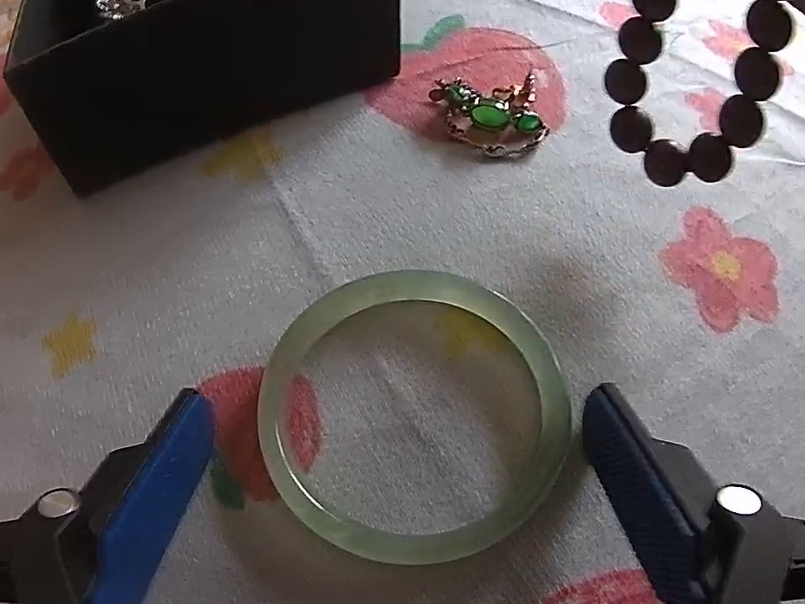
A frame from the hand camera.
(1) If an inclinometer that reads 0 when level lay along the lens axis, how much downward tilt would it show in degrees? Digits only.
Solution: 60
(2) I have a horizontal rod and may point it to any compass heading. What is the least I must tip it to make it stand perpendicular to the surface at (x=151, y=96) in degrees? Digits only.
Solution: 1
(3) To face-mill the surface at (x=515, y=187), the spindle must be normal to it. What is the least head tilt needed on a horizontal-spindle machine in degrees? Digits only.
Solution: 90
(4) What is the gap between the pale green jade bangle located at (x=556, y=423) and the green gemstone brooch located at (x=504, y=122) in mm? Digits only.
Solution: 49
